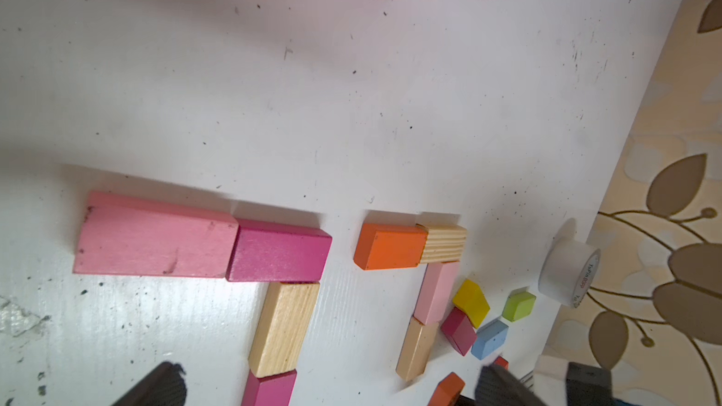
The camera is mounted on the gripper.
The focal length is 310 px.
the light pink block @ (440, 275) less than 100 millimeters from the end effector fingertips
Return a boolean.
false
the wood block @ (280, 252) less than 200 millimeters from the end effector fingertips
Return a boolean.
true
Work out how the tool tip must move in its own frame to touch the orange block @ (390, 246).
43 millimeters to the right, 40 millimeters down, 127 millimeters forward
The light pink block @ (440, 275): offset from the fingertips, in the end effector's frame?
97 millimeters to the right, 92 millimeters down, 160 millimeters forward
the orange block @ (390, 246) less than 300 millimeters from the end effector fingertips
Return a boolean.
true
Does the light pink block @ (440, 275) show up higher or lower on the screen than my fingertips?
higher
